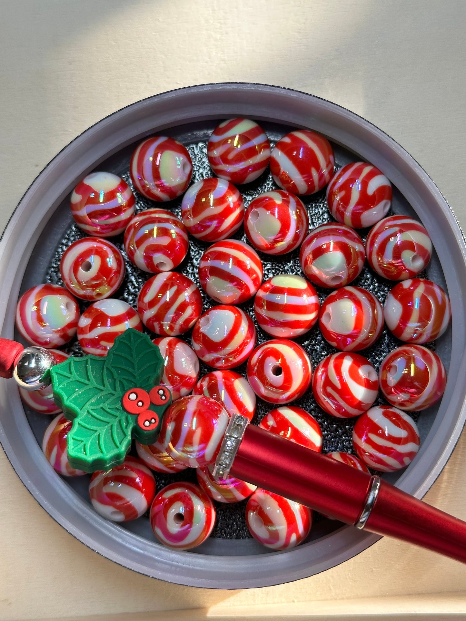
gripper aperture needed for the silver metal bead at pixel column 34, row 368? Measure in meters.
It's about 0.012 m across.
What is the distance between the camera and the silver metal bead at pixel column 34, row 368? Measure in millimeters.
It's about 227 mm away.
